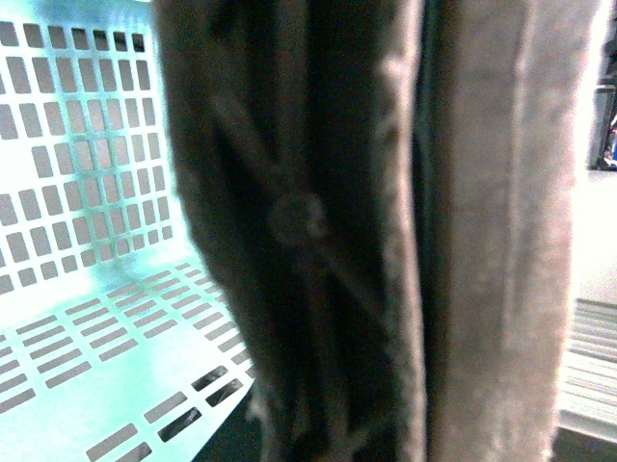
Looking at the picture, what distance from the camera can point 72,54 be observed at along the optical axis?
245mm

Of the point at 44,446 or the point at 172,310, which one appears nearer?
the point at 44,446

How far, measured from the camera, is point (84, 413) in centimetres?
20.4

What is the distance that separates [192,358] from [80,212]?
0.438 feet

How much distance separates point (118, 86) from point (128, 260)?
13.1 cm

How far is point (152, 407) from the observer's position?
0.208 metres

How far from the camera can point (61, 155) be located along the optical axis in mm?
253

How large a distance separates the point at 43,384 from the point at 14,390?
1.5 cm

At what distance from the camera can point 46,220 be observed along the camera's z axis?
258 millimetres

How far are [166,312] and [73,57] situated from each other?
18.0 cm

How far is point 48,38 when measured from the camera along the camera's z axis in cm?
23.5

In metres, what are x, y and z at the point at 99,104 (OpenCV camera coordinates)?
(-0.143, -0.091, 0.262)

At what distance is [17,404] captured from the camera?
0.685 ft

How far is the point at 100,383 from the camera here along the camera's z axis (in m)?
0.221

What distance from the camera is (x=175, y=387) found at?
220 millimetres

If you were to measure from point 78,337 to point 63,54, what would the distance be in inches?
7.20

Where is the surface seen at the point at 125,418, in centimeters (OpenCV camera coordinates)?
(-9.6, 9.6, 20.2)

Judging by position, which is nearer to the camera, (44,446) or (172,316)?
(44,446)

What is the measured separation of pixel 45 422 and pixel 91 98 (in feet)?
0.655

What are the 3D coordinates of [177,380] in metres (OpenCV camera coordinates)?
(-0.076, 0.084, 0.224)
